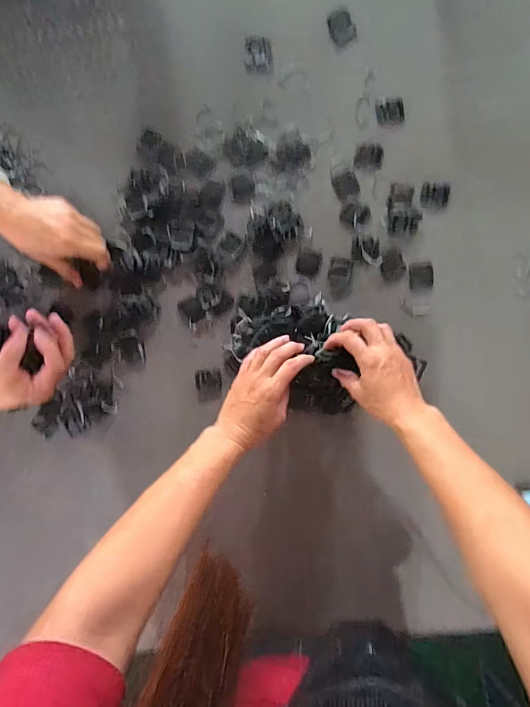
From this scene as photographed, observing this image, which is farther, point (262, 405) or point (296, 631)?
point (296, 631)

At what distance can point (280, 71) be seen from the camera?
0.518m

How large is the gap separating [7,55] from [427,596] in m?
0.928

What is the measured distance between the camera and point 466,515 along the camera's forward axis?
319 mm

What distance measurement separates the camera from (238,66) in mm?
520

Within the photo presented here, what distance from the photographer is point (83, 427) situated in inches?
21.62

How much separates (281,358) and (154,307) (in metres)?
0.200

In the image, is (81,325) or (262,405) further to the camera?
(81,325)

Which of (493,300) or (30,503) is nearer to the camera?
(493,300)

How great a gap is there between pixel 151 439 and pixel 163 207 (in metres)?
0.317

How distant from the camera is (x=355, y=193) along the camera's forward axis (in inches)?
20.27

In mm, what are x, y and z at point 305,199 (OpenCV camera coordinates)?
(54, -206, 519)

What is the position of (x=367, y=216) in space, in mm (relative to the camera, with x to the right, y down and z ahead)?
(136, -181, 515)

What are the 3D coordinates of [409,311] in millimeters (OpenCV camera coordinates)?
(193, -56, 521)

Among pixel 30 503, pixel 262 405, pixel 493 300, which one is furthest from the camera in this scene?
pixel 30 503

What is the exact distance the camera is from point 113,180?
21.00 inches

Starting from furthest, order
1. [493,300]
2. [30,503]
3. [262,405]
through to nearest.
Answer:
1. [30,503]
2. [493,300]
3. [262,405]

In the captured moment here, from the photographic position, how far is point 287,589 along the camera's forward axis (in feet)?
1.709

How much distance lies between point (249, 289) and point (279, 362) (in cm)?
12.6

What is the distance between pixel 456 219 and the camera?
508mm

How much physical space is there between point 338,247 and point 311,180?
3.72 inches

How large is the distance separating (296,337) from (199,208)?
0.218 m

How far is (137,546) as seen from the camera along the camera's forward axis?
0.309 m
